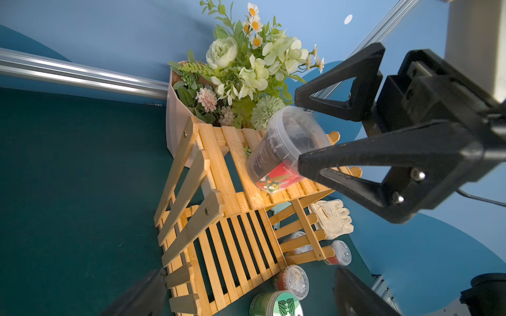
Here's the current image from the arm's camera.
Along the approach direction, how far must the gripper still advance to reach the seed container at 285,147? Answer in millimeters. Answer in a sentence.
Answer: The axial distance from the jaws to the seed container at 285,147 is 70 mm.
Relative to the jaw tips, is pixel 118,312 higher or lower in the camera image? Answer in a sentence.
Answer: Pixel 118,312 is lower in the camera image.
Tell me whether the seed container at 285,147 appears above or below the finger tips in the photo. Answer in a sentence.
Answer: The seed container at 285,147 appears above the finger tips in the photo.
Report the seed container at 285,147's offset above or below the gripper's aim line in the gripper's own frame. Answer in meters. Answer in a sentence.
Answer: For the arm to point straight at the seed container at 285,147, its up/down shift in the tool frame is 0.041 m up.
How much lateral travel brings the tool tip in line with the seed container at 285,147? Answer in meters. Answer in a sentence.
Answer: Centering the tool tip on the seed container at 285,147 calls for a sideways translation of 0.028 m right.
